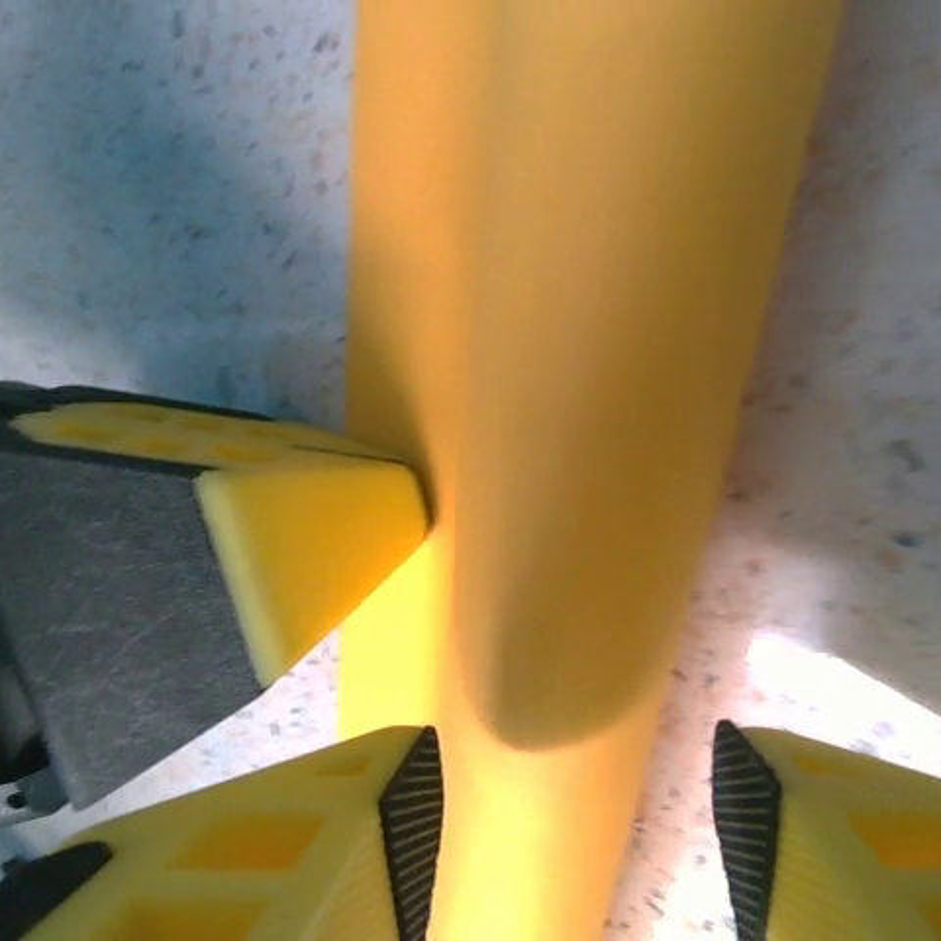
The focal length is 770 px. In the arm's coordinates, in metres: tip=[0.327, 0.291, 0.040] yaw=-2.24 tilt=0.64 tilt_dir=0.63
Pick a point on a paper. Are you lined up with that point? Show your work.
Paper: at (585, 375)
Spot straight below the gripper: (696, 655)
Offset right in the image ≈ -0.008 m
Offset up in the image ≈ 0.045 m
Image right, in the arm's axes = (cos(yaw), sin(yaw)) = (cos(-2.24), sin(-2.24)) = (-0.620, -0.784)
Image up, in the arm's axes = (-sin(yaw), cos(yaw)) = (0.784, -0.620)
Move = offset right × image right + offset up × image up = -0.008 × (-0.620, -0.784) + 0.045 × (0.784, -0.620) = (0.040, -0.022) m
Goal = tip + move = (0.327, 0.291) + (0.040, -0.022) = (0.367, 0.269) m
Distance to move = √(0.040² + (-0.022)²) = 0.046 m
Lined up (within 0.02 m)? 0.046 ≥ 0.02, so no
